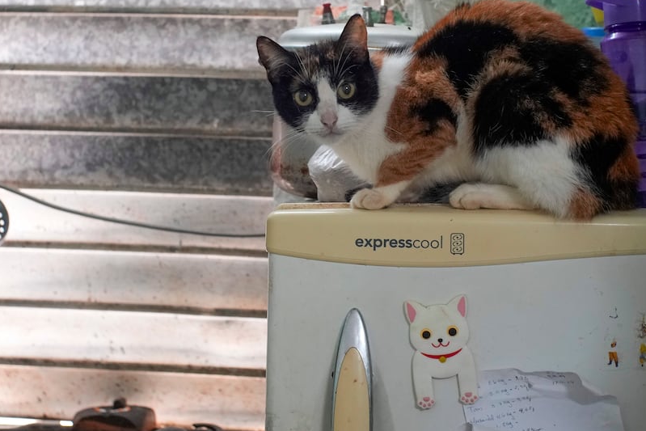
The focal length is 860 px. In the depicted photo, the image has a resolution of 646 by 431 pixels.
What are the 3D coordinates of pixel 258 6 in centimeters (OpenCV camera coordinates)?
(-14, -44, 178)

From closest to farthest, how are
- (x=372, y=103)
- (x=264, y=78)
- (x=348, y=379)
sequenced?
(x=348, y=379), (x=372, y=103), (x=264, y=78)

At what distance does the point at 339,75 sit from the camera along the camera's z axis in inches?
46.0

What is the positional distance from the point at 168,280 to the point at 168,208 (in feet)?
0.49

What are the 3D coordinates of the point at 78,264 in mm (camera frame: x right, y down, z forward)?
(-517, 101, 1838)

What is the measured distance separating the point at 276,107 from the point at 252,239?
57 centimetres

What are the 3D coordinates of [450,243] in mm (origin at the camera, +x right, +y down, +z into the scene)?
(138, 30, 936)

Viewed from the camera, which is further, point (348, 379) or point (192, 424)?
point (192, 424)

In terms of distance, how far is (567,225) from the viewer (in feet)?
3.11

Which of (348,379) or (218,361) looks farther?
(218,361)

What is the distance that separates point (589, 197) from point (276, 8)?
3.18 feet

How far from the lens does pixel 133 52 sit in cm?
182

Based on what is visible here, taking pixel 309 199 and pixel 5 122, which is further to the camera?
pixel 5 122

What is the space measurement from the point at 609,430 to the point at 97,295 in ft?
3.95

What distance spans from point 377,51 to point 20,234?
39.4 inches

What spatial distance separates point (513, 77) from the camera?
3.57 ft

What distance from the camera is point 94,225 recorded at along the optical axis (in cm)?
184

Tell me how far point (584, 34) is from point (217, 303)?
3.14ft

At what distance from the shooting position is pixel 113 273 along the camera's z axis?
184 cm

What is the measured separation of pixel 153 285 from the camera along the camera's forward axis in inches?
72.1

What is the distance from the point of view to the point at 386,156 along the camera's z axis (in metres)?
1.14

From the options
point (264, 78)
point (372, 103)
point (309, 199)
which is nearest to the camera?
point (372, 103)

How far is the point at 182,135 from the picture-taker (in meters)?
1.81
